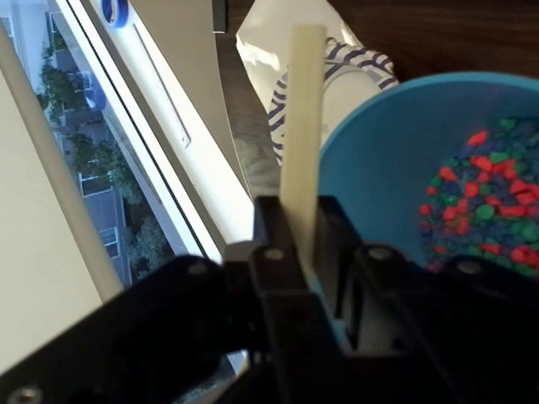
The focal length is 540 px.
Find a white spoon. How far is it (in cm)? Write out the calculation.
Location: (305, 109)
Edge pixels: (283, 151), (320, 154)
Size in pixels = √((320 - 283)² + (154 - 151)²) = 37 px
True size ≈ 1.1 cm
Distance = focal length · true size / size in pixels = 540 · 1.1 / 37 = 16.1 cm
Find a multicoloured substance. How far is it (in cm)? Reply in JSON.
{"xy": [537, 204], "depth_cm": 22.3}
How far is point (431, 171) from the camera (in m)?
0.262
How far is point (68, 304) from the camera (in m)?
0.837
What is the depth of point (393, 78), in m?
0.364
